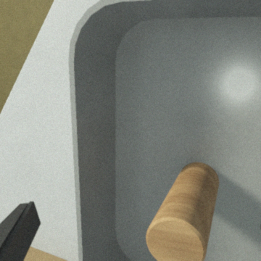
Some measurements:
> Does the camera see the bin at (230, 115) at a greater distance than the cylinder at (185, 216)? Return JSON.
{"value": true}
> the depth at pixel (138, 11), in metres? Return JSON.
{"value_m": 0.138}
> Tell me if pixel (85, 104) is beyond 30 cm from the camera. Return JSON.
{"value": false}
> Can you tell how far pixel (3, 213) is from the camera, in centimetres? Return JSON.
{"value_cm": 28.1}
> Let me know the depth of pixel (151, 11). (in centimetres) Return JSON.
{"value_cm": 13.9}
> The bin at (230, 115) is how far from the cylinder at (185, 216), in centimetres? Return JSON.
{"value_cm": 7.7}
